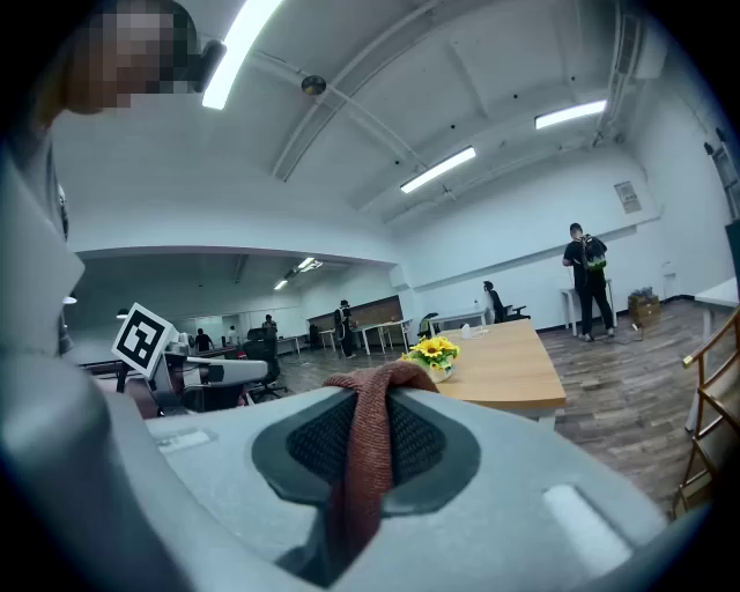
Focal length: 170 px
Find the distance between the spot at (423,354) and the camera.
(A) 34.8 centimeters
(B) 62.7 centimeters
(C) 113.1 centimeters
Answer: B
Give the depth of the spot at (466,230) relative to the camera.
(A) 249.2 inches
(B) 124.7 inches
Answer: B
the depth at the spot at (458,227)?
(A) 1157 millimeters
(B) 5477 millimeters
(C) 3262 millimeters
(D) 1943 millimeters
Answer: C
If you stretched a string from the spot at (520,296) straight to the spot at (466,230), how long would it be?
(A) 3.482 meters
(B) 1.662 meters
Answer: B
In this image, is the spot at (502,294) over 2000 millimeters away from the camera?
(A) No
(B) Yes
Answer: B
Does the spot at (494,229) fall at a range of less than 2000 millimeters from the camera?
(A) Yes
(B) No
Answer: B
